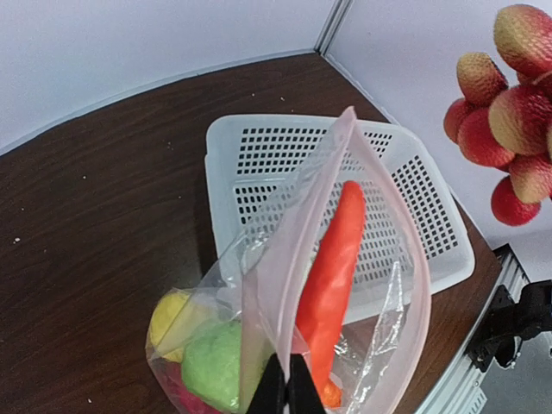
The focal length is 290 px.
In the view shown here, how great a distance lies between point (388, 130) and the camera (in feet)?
1.418

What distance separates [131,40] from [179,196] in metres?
0.292

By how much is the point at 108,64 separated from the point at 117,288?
373 millimetres

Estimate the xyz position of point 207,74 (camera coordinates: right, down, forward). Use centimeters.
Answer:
(-15.4, -28.3, 52.5)

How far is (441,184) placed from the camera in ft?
1.350

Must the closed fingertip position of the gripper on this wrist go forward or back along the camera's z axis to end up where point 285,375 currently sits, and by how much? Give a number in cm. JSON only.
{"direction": "back", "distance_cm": 1.7}

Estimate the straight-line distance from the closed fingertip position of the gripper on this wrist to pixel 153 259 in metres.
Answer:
0.298

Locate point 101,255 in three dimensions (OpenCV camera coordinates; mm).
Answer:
(-234, 52, 321)

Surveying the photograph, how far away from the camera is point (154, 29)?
0.398 m

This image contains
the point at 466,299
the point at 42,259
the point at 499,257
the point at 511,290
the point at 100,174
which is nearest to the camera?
the point at 42,259

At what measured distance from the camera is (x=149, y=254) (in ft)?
1.122

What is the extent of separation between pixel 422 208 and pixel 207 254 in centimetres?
33.8

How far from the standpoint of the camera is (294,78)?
59.2cm

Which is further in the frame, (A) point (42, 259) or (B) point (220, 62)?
(B) point (220, 62)

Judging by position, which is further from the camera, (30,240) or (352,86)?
(352,86)

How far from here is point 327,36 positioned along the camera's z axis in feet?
2.182

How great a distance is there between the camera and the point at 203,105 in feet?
1.578

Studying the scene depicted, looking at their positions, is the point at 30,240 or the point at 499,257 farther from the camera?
the point at 499,257

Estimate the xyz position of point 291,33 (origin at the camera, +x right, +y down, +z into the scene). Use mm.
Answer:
(18, -439, 606)

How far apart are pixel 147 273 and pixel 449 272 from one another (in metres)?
0.397

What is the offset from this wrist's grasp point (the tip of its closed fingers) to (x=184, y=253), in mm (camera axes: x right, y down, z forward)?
(-129, -4, 264)

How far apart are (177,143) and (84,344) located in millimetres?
321

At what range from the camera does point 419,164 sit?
17.50 inches

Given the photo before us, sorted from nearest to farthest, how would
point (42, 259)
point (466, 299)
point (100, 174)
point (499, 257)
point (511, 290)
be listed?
1. point (42, 259)
2. point (100, 174)
3. point (466, 299)
4. point (511, 290)
5. point (499, 257)

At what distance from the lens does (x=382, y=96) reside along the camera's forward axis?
65.8cm

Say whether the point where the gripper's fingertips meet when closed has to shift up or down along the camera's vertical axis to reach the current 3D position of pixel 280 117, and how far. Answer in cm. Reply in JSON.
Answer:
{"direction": "up", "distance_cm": 18.1}

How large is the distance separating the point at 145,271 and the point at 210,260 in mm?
85
